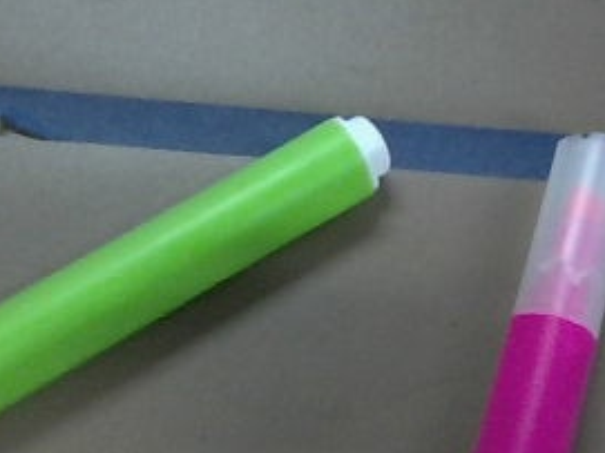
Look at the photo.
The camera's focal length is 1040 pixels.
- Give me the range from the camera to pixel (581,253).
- 7.0 in
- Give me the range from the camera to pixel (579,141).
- 7.2 in
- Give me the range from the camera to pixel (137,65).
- 8.1 in
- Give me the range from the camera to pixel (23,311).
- 7.0 in
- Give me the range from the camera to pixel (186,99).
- 8.0 in
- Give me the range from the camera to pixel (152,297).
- 7.0 in
